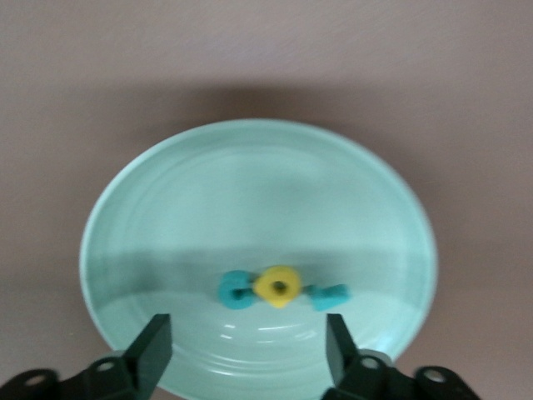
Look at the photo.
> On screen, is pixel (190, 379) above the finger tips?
No.
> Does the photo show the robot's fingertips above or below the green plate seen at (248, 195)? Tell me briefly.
The robot's fingertips appear below the green plate seen at (248, 195) in the photo.
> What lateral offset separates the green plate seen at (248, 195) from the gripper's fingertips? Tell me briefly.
Around 1 millimetre left.
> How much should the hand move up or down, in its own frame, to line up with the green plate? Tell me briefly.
65 millimetres up in the wrist view.
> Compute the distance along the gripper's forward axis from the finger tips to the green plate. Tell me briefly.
That'd be 22 millimetres.
